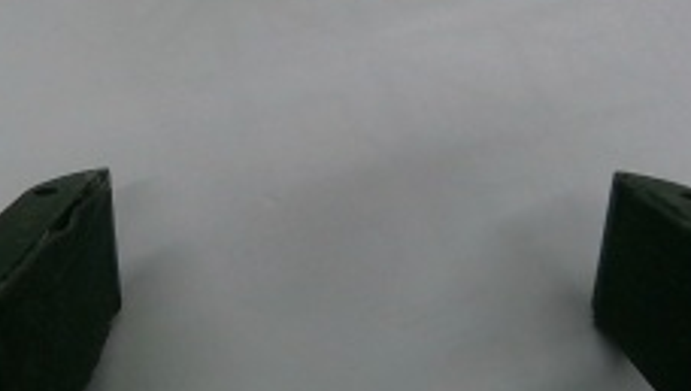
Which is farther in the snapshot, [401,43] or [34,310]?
[401,43]

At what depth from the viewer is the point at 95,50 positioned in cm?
12.9

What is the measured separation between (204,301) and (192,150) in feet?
0.10

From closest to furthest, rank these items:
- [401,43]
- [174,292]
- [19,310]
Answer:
[19,310]
[174,292]
[401,43]

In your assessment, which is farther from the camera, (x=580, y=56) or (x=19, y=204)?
(x=580, y=56)

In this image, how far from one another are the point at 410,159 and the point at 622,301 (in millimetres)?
47

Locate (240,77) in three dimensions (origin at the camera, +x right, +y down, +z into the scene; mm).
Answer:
(-21, -24, 130)

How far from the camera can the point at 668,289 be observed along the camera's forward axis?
0.08m

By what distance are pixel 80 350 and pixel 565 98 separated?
0.10m

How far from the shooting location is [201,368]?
0.352 feet

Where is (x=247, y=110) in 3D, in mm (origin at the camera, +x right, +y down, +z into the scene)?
(-19, -17, 127)

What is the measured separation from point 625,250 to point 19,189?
0.10 m

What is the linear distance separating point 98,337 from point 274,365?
31 mm

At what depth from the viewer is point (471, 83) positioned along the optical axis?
5.28 inches

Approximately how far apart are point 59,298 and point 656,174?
109mm

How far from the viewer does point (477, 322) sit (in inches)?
4.53

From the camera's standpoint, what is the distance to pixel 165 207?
11.8 cm

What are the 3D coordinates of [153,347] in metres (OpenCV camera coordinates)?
(-0.032, 0.025, 0.108)

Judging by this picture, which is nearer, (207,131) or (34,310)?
(34,310)

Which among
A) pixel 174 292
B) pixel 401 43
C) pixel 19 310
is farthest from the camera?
pixel 401 43

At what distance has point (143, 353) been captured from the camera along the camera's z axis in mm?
107

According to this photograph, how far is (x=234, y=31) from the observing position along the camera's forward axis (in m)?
0.13

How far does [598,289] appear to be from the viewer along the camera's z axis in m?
0.11
